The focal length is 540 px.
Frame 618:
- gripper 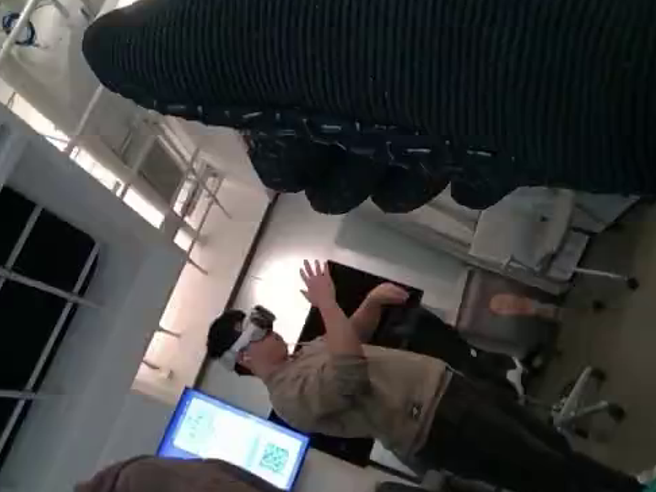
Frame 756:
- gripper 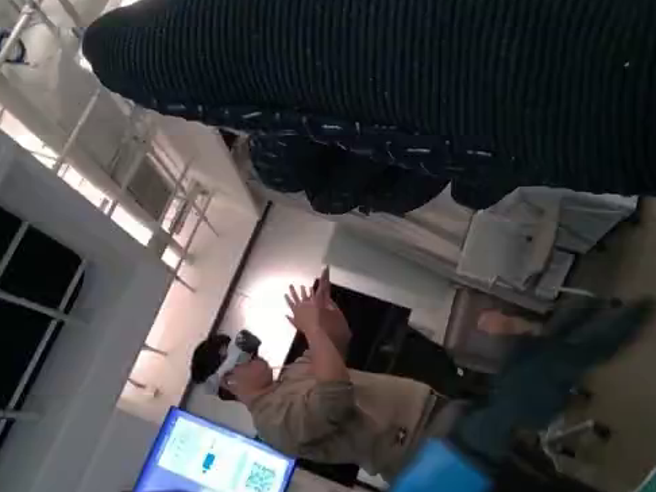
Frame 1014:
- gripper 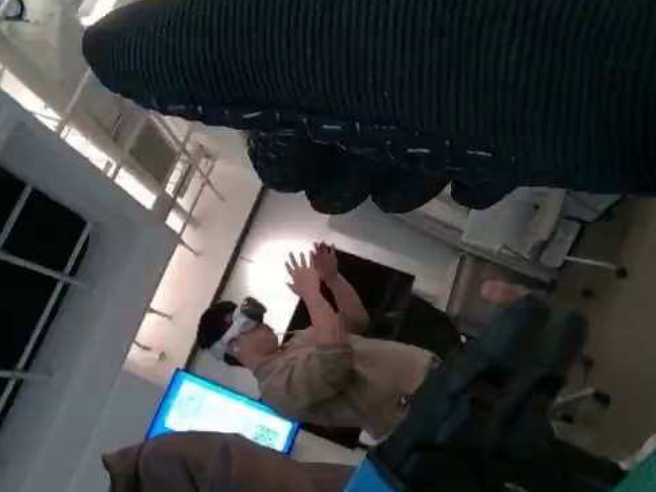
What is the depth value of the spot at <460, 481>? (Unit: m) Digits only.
0.231

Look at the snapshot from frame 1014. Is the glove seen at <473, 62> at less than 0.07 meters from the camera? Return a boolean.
false

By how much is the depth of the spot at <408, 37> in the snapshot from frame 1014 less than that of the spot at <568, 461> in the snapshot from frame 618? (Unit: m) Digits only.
1.146

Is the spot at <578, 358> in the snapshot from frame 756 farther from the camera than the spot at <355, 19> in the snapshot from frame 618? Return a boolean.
true

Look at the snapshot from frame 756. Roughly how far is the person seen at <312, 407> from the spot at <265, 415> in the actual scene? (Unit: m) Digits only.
0.148

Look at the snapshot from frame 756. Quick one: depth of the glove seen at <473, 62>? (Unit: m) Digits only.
0.094

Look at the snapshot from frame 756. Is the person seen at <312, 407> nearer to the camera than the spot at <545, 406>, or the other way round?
spot at <545, 406>

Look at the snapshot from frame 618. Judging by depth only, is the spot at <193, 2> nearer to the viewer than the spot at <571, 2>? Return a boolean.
false

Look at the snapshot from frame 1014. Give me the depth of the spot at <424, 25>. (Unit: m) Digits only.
0.094

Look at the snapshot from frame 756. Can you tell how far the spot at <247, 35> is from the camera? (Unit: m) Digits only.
0.107

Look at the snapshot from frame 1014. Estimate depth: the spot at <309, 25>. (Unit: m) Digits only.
0.100

